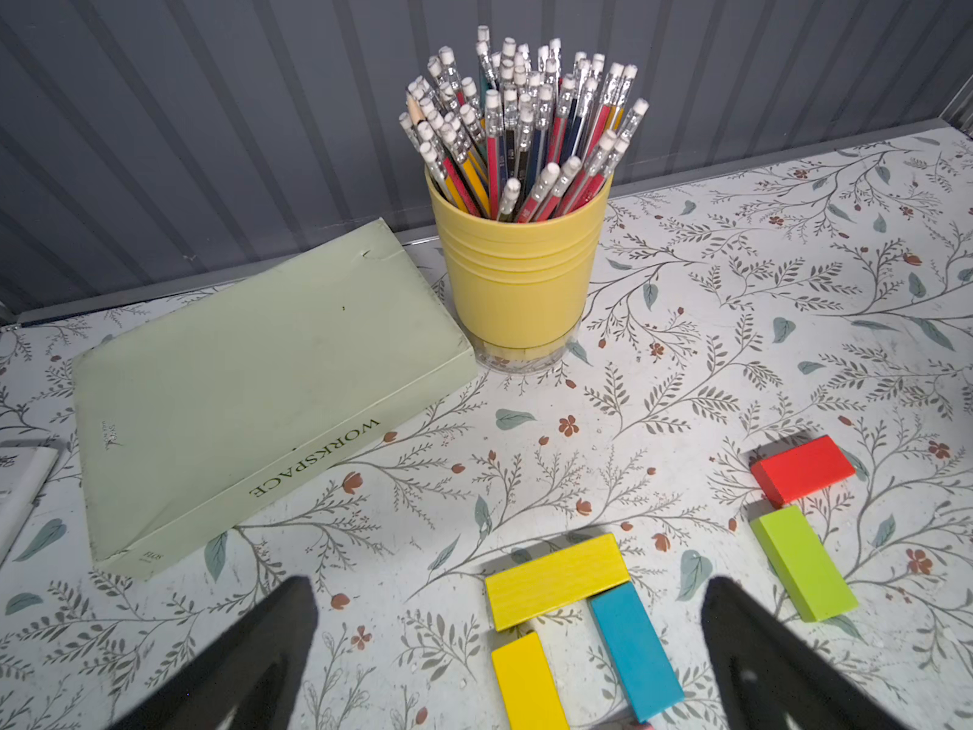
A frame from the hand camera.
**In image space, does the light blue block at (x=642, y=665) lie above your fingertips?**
No.

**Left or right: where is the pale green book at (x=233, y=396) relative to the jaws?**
Confirmed: left.

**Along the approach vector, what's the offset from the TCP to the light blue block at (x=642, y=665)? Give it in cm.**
The light blue block at (x=642, y=665) is 7.5 cm ahead.

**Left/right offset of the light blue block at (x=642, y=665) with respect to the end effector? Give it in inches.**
From here, 3.1 in right.

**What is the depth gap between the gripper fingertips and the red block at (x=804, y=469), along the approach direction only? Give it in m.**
Roughly 0.164 m ahead of the tips.

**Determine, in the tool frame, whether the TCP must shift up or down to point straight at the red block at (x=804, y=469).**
In the gripper's frame, the vertical direction toward the red block at (x=804, y=469) is down.

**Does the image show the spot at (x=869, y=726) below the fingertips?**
Yes.

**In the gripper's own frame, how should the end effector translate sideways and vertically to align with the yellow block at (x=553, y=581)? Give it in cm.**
The sideways and vertical offset from the gripper's axis to the yellow block at (x=553, y=581) is 3.0 cm right and 14.6 cm down.

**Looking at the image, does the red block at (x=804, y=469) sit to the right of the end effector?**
Yes.

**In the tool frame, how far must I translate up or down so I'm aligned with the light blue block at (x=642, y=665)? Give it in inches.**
The TCP, moving up or down in the tool frame to center on the light blue block at (x=642, y=665), needs to go 6.5 in down.

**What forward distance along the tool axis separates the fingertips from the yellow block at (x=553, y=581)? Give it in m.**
0.111 m in the pointing direction.

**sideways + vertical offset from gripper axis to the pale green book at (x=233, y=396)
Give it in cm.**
To center the pale green book at (x=233, y=396) on the tool axis, the gripper moves 20.4 cm left and 7.1 cm down.

